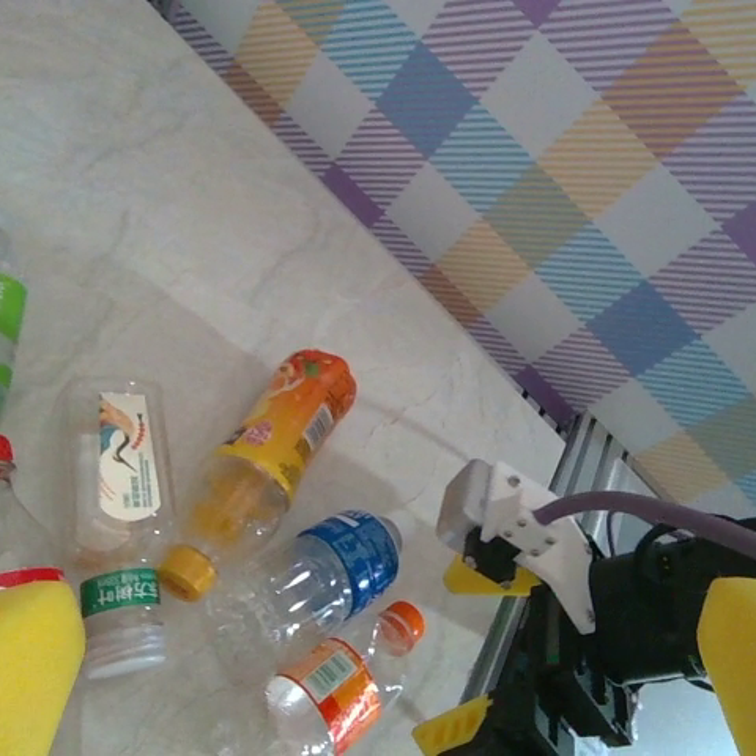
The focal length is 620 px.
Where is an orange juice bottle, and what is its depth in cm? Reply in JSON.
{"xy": [241, 500], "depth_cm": 39.5}
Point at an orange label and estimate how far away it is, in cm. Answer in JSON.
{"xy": [336, 678], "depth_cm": 35.2}
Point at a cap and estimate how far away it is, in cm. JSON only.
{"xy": [185, 570], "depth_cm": 34.6}
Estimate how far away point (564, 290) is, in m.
0.713
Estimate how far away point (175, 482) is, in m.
0.416
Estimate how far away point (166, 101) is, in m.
0.612
